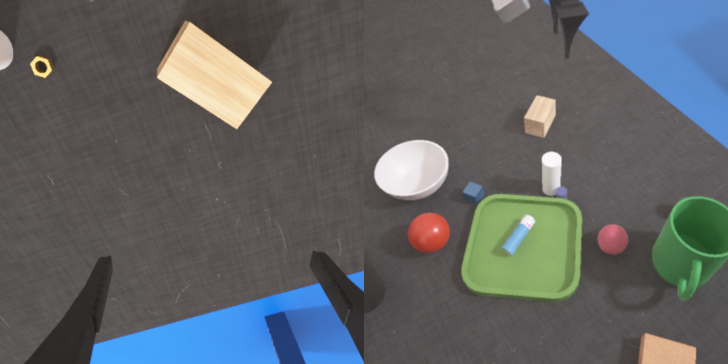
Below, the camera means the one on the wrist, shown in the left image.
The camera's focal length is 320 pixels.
How far away does pixel (232, 218) sit from the point where this was shot? Measure in mm. Digits only.
=> 308
How far back is pixel (284, 296) relative to the nut @ (36, 68), as seen by the camera? Measure in mm. Digits only.
=> 1464
How far is the block @ (211, 75) from me, looking through this camera? Measure in mm. Digits only.
=> 207
Going by depth from the camera, is pixel (207, 55) the nearer one relative to pixel (53, 107)? Return a boolean.
=> True
How far into the scene is pixel (90, 11), counting from the camera? Measure in mm. Digits only.
=> 220
What's the distance between the block @ (211, 75) and the nut @ (36, 68)? Measure in mm. Digits only.
=> 127
Between pixel (90, 11) and pixel (232, 218), how far is it? Measure in mm. Digits only.
=> 208
